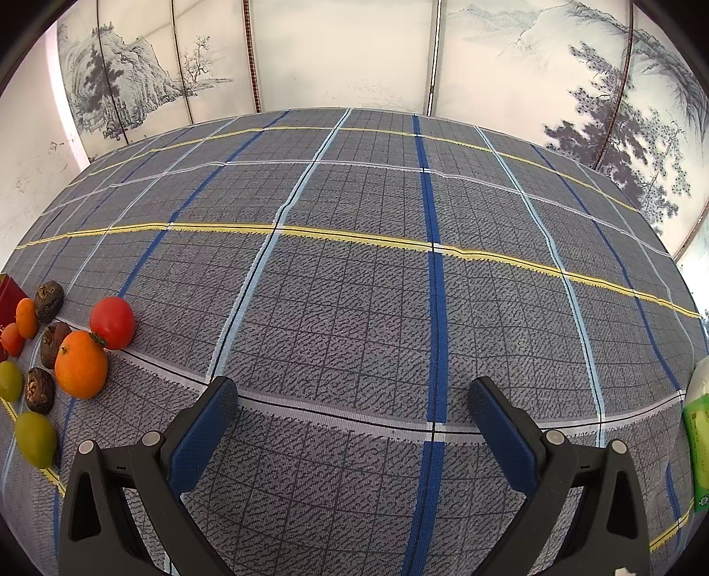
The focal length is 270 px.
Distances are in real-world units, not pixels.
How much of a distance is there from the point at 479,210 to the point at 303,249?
0.461 ft

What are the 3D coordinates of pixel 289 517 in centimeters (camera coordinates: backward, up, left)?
(-8.0, -8.4, 2.5)

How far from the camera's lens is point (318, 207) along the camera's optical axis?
19.0 centimetres

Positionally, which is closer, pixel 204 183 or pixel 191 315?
pixel 191 315

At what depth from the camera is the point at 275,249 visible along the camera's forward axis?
0.538ft

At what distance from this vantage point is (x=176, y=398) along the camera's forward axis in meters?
0.107

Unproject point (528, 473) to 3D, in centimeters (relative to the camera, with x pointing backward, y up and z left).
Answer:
(-5.3, -4.8, -4.9)

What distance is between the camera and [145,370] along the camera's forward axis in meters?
0.114

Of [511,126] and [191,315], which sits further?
[511,126]

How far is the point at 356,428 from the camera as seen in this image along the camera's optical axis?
103 mm

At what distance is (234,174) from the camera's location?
22.9 centimetres

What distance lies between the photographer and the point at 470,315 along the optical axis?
13.5 centimetres

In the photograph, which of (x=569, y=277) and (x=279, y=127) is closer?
(x=569, y=277)

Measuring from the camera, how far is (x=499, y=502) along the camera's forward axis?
7.9 centimetres

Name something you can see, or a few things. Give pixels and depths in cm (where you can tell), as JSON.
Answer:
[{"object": "green packet", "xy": [698, 443]}, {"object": "grey plaid cloth", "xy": [355, 266], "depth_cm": 15.5}, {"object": "red fruit", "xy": [112, 322]}]

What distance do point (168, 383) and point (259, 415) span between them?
5.4 cm

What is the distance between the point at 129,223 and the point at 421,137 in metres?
0.343

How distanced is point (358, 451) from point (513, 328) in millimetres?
101
